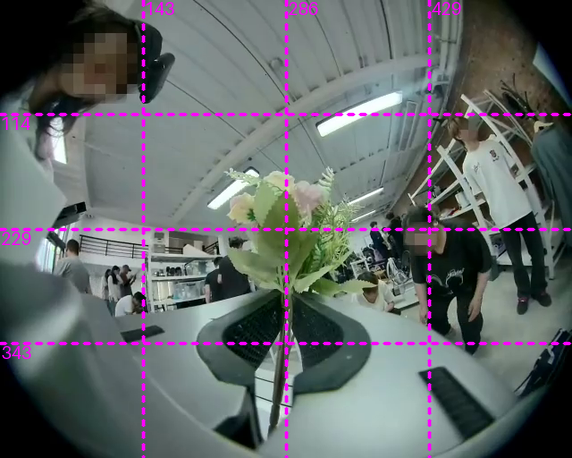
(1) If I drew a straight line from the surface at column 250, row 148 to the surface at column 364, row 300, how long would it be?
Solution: Roughly 7.3 ft.
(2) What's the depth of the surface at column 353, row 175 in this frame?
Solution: Roughly 10.6 ft.
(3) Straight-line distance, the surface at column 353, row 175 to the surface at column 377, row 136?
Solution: Roughly 4.0 ft.
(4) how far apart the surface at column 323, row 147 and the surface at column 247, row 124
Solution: Roughly 4.5 ft.
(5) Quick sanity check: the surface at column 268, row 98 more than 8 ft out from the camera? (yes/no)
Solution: No.
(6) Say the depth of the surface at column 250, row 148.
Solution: Roughly 5.5 ft.
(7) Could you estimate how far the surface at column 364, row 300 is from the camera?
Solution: Roughly 3.5 ft.
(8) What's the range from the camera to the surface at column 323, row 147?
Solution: Roughly 7.1 ft.
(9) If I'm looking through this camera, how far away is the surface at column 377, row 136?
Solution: Roughly 6.8 ft.
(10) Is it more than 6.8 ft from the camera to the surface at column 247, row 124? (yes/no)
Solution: No.
